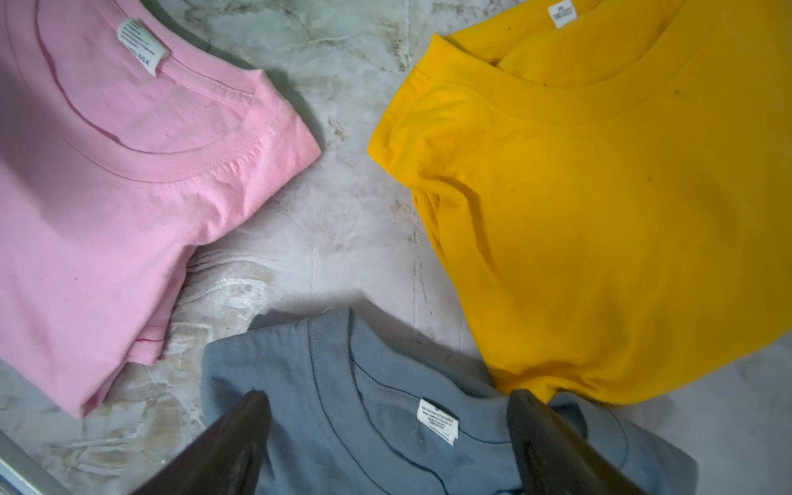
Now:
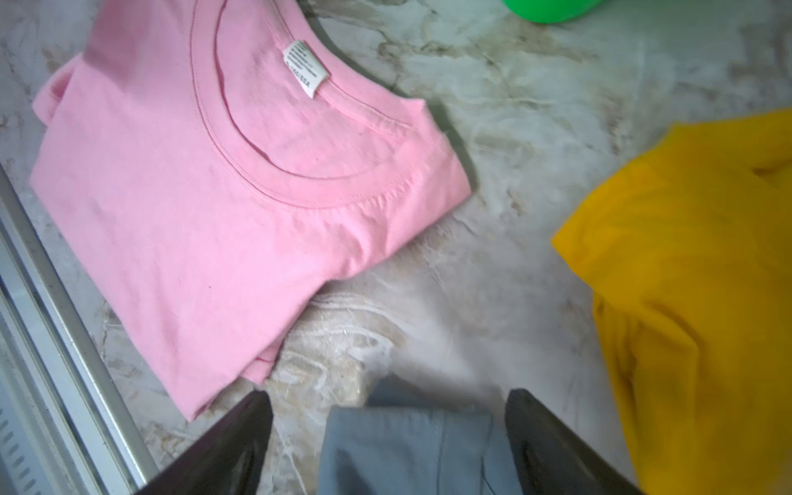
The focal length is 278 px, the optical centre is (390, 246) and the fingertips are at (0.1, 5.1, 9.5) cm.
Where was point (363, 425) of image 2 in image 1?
[233, 351]
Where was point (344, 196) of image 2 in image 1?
[197, 166]
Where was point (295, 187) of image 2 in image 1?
[147, 164]
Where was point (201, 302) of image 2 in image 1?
[69, 296]
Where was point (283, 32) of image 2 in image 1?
[113, 10]
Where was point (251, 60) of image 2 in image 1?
[81, 41]
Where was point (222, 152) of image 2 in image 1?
[65, 139]
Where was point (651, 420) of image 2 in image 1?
[457, 268]
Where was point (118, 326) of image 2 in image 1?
out of view
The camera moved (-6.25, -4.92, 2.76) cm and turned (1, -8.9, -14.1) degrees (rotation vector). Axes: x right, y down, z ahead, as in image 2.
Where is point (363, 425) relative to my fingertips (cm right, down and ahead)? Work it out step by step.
Same point in image 1: (233, 351)
Lens distortion: small
With the camera's turn undone = (233, 351) rotated by (-1, 8.9, 14.1) degrees = (265, 315)
Disparity in y = 315 − 425 = -110 px
Pixels from centre = 315 − 246 = 69 px
Depth = (focal length × move down − pixels from centre × move ahead) ÷ disparity = (278 × (-4.92) − 69 × 2.76) ÷ (-110) = (-1367.76 − 190.44) ÷ (-110) = -1558.2 ÷ (-110) = 14.2 cm
Right of the camera ≈ -1.4 cm
Down from the camera ≈ 8.6 cm
From the fingertips = (right, down, depth) − fingertips = (-1.4, 8.6, 14.2) − (0.1, 5.1, 9.5) = (-1.5, 3.5, 4.7) cm
Between the fingers? no
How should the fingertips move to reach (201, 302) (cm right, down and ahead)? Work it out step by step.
Same point in image 1: (69, 296)
Lens distortion: small
With the camera's turn undone = (69, 296) rotated by (-1, 8.9, 14.1) degrees = (152, 230)
Disparity in y = 230 − 302 = -72 px
Pixels from centre = 230 − 246 = -16 px
Depth = (focal length × move down − pixels from centre × move ahead) ÷ disparity = (278 × (-4.92) − (-16) × 2.76) ÷ (-72) = (-1367.76 − (-44.16)) ÷ (-72) = -1323.6 ÷ (-72) = 18.4 cm
Right of the camera ≈ -12.5 cm
Down from the camera ≈ 3.5 cm
From the fingertips = (right, down, depth) − fingertips = (-12.5, 3.5, 18.4) − (0.1, 5.1, 9.5) = (-12.6, -1.6, 8.9) cm
Between the fingers? no
